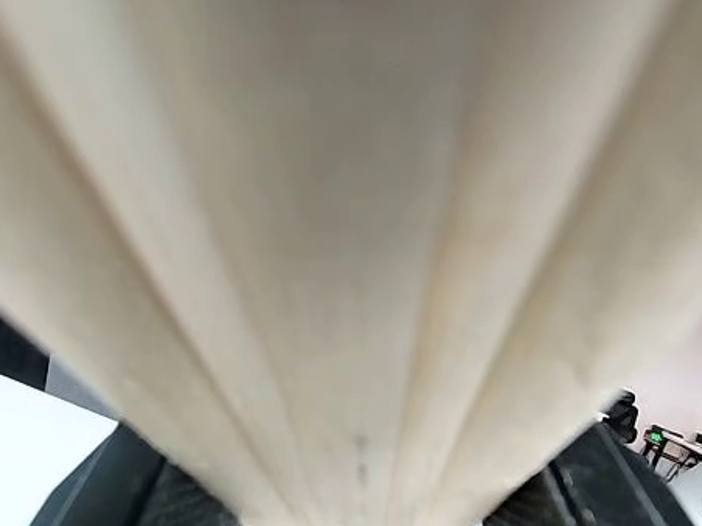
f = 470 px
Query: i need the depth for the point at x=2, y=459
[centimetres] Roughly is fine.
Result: 49 cm.
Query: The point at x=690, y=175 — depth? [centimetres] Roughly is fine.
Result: 5 cm.
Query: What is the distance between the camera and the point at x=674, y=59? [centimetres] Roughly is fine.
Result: 4 cm.
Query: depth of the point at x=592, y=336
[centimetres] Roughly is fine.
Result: 6 cm.
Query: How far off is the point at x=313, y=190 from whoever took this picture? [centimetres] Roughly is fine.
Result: 6 cm.
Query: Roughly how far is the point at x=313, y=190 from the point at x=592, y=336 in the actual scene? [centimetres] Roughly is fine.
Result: 4 cm.
